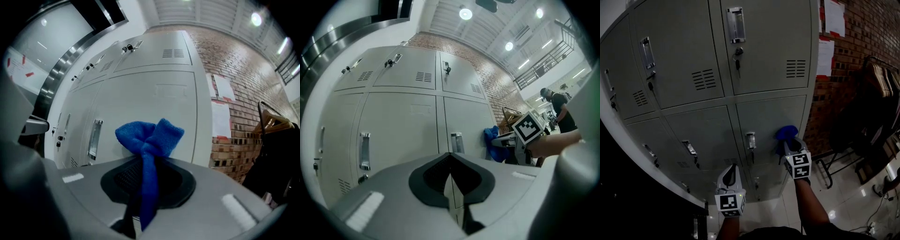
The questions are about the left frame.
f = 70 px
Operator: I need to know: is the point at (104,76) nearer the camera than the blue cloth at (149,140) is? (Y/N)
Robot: N.
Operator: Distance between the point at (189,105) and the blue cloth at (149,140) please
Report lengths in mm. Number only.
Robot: 95
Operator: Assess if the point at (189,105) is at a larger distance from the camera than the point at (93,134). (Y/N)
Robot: N.
